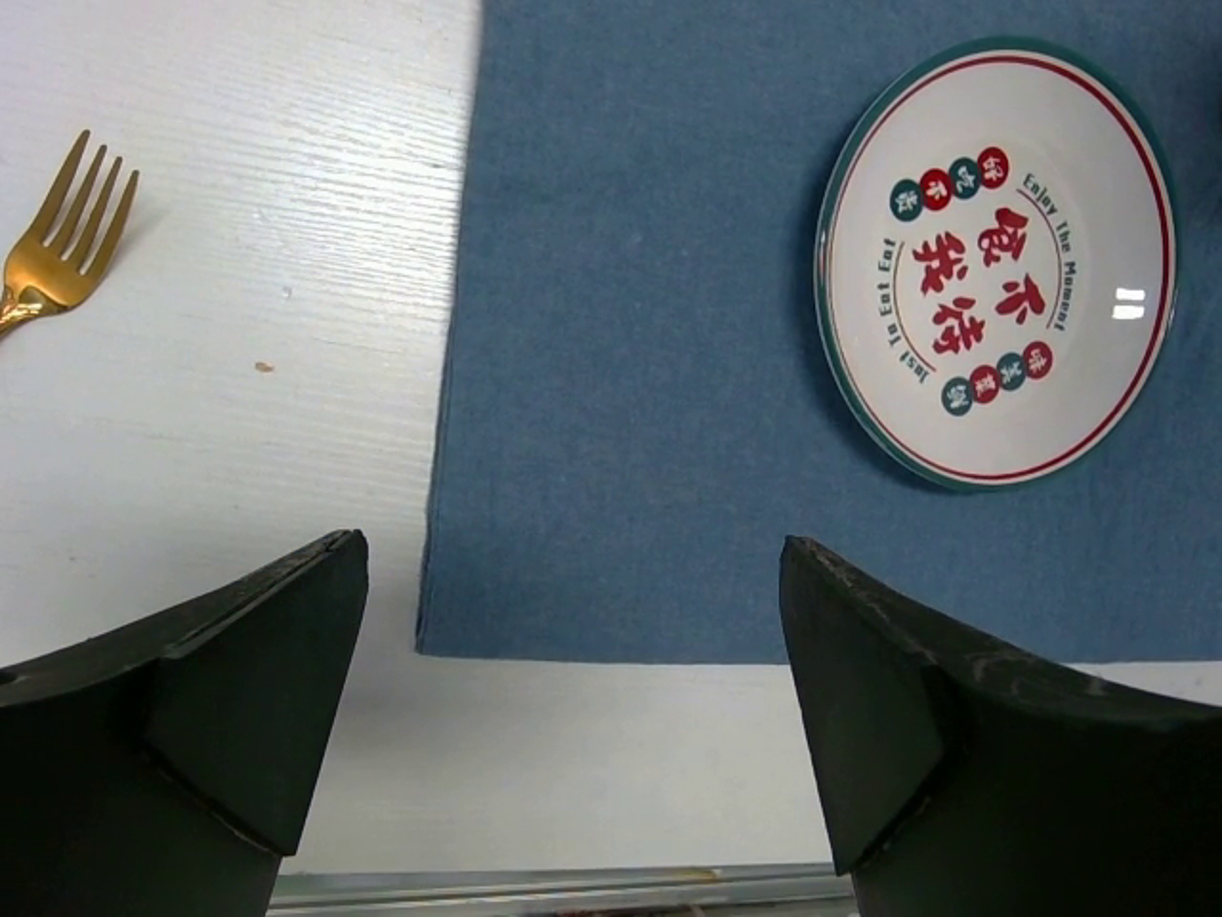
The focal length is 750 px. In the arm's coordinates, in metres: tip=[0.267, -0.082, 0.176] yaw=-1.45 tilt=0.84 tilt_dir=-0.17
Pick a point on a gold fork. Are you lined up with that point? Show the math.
Gold fork: pixel (67, 237)
Going straight down, the gripper lands at: (467, 474)
Gap right in the picture ≈ -0.137 m
Gap up in the picture ≈ 0.087 m
Picture right, in the arm's axes = (cos(yaw), sin(yaw)) = (cos(-1.45), sin(-1.45)) = (0.121, -0.993)
Picture up, in the arm's axes = (-sin(yaw), cos(yaw)) = (0.993, 0.121)
Move = gap right × picture right + gap up × picture up = -0.137 × (0.121, -0.993) + 0.087 × (0.993, 0.121) = (0.070, 0.147) m
Goal = tip + move = (0.267, -0.082) + (0.070, 0.147) = (0.337, 0.065) m
Distance to move = √(0.070² + 0.147²) = 0.163 m
Lined up (within 0.02 m)? 0.163 ≥ 0.02, so no
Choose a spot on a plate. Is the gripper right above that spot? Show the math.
Plate: pixel (997, 258)
Going straight down, the gripper lands at: (467, 474)
Gap right in the picture ≈ 0.249 m
Gap up in the picture ≈ 0.097 m
Picture right, in the arm's axes = (cos(yaw), sin(yaw)) = (cos(-1.45), sin(-1.45)) = (0.121, -0.993)
Picture up, in the arm's axes = (-sin(yaw), cos(yaw)) = (0.993, 0.121)
Move = gap right × picture right + gap up × picture up = 0.249 × (0.121, -0.993) + 0.097 × (0.993, 0.121) = (0.126, -0.236) m
Goal = tip + move = (0.267, -0.082) + (0.126, -0.236) = (0.393, -0.318) m
Distance to move = √(0.126² + (-0.236)²) = 0.268 m
Lined up (within 0.02 m)? 0.268 ≥ 0.02, so no
